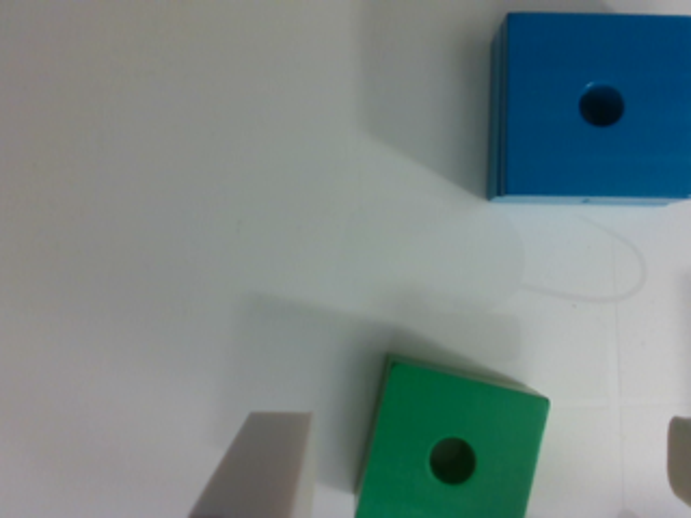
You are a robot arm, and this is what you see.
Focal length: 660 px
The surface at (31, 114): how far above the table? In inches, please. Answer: 0.0
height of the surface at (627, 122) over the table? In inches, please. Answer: 1.1
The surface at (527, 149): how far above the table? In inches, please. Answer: 1.1
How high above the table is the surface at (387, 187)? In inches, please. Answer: 0.0
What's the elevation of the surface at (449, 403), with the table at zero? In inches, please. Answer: 1.1
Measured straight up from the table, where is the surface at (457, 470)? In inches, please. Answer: 0.6
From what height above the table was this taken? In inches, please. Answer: 10.6
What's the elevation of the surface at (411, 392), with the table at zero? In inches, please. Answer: 1.1
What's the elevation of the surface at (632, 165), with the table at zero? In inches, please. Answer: 1.1
